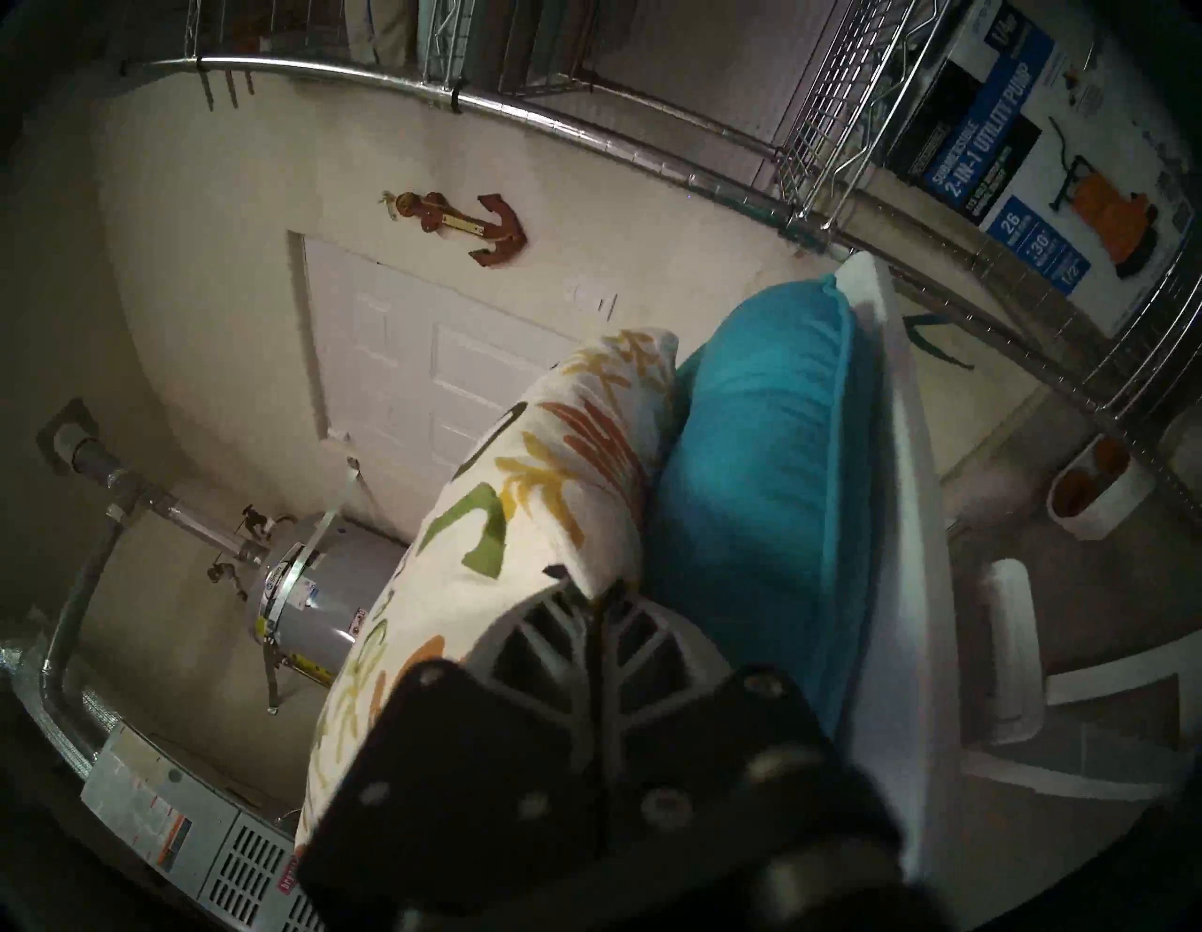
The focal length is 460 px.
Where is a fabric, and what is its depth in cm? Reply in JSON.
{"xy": [757, 541], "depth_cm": 15.8}
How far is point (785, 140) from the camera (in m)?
0.77
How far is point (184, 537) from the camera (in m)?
2.06
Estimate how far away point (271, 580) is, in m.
1.62
